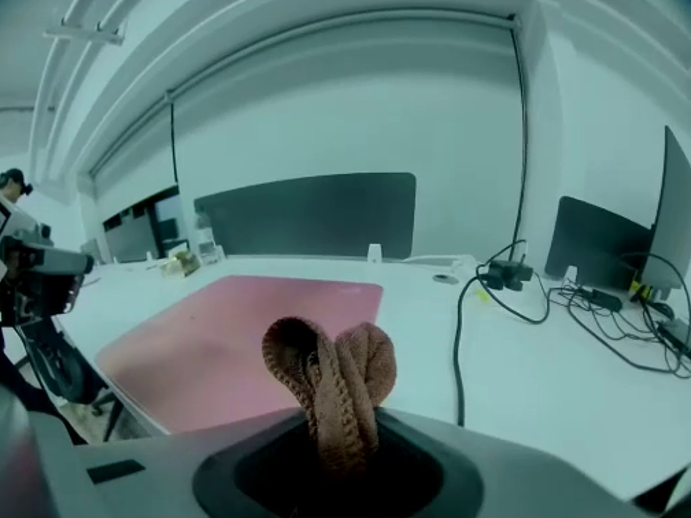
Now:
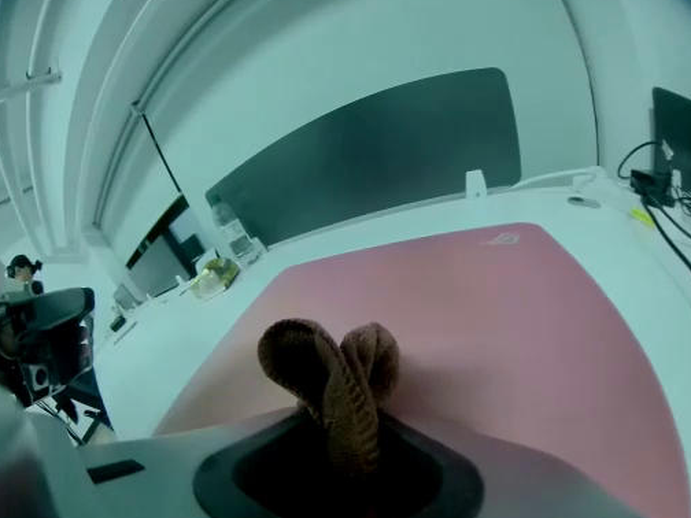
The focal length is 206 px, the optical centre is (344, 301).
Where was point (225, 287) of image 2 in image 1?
[184, 275]
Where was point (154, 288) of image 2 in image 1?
[122, 254]
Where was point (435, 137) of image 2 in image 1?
[355, 215]
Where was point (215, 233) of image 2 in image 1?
[192, 232]
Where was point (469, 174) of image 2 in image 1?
[371, 246]
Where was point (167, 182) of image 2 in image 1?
[169, 170]
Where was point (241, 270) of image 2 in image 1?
[201, 266]
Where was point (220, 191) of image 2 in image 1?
[205, 202]
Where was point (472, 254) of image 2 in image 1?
[327, 294]
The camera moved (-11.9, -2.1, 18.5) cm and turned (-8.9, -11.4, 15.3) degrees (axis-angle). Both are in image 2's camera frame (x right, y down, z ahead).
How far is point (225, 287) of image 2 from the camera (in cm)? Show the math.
Same point in image 1: (184, 275)
Lens distortion: too large to triangulate
Depth ≈ 47.6 cm
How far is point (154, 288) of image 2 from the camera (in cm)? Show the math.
Same point in image 1: (122, 254)
Lens distortion: too large to triangulate
Depth ≈ 102.2 cm
